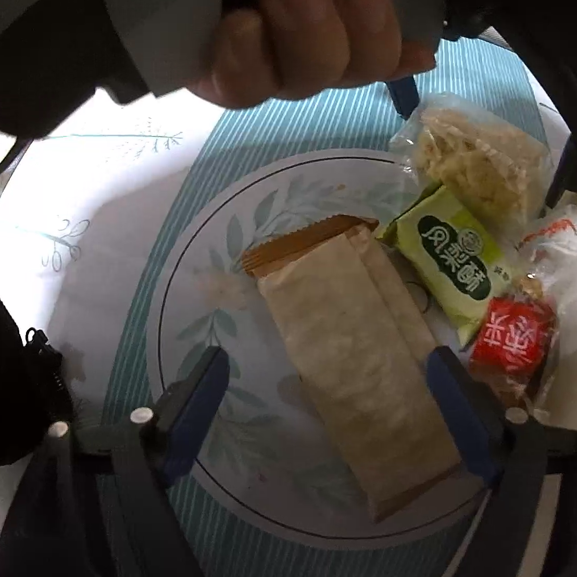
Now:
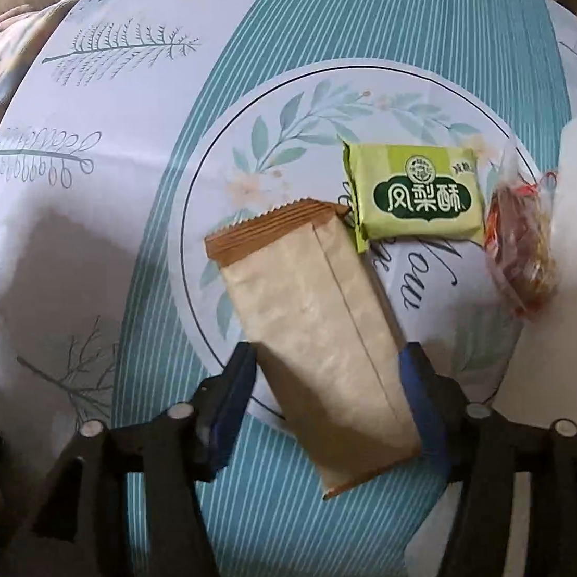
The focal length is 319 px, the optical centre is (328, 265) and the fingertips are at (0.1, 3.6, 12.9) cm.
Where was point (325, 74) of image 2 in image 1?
[299, 169]
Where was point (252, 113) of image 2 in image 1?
[228, 212]
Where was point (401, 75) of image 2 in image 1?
[376, 163]
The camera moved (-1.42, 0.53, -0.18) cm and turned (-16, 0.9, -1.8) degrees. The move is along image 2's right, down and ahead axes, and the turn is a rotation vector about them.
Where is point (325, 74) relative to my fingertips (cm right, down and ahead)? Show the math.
In image 1: (299, 169)
Lens distortion: significant, but it mostly cancels in the depth
Without the rotation = (299, 169) rotated by (16, -0.9, 1.8) degrees = (295, 58)
Disparity in x = 295 - 325 = -30 px
Pixels from centre = 295 - 328 = -33 px
Depth = (focal length · move right - pixels from centre · move ahead) / disparity = (319 · (-1.42) - (-33) · (-0.18)) / (-30) = (-452.98 - 5.94) / (-30) = -458.92 / (-30) = 15.3 cm
Right of the camera ≈ -0.2 cm
Down from the camera ≈ -10.5 cm
From the fingertips = (right, down, depth) - fingertips = (-0.2, -10.5, 15.3) - (0.1, 3.6, 12.9) = (-0.3, -14.1, 2.4) cm
Is that point where the fingertips would close? no
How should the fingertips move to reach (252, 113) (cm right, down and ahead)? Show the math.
In image 1: (228, 212)
Lens distortion: too large to triangulate
Depth by eye ≈ 14.5 cm
Right of the camera ≈ -3.8 cm
Down from the camera ≈ -7.7 cm
From the fingertips = (right, down, depth) - fingertips = (-3.8, -7.7, 14.5) - (0.1, 3.6, 12.9) = (-3.9, -11.3, 1.6) cm
Is that point where the fingertips would close? no
